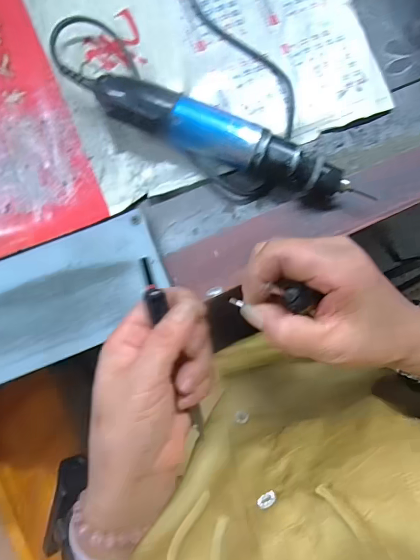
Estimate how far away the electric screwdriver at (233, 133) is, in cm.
31.5
